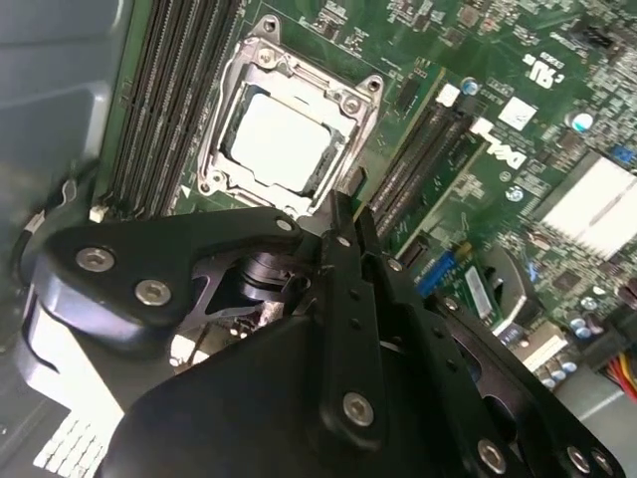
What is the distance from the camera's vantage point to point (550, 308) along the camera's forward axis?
239mm

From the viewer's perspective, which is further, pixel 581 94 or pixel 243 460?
pixel 581 94

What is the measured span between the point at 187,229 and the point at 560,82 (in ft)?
0.59

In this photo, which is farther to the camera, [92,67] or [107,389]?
[92,67]

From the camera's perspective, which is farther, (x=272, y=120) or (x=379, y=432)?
(x=272, y=120)

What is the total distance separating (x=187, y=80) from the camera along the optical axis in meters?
0.20

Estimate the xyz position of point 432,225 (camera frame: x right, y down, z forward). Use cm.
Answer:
(6.5, -0.6, 22.2)

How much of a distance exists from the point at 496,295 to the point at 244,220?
0.13 m

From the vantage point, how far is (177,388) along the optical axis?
62mm

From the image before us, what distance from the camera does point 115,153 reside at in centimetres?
22.4

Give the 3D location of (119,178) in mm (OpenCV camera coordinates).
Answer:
(-116, -34, 230)

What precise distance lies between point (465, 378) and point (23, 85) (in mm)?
183

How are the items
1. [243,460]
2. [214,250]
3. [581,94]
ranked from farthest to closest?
[581,94] → [214,250] → [243,460]

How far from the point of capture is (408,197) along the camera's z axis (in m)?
0.21

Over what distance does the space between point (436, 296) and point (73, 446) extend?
203 millimetres

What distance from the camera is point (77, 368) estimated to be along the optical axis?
70 mm

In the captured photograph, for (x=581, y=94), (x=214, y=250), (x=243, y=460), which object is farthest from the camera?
(x=581, y=94)

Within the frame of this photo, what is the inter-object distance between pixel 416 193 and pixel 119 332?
17.4cm

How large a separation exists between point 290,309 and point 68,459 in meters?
0.17

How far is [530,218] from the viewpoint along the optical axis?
213 mm

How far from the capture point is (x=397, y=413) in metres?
0.08

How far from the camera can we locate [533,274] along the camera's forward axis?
22.9 cm

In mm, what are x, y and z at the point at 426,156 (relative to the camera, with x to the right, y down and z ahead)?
(56, -41, 202)
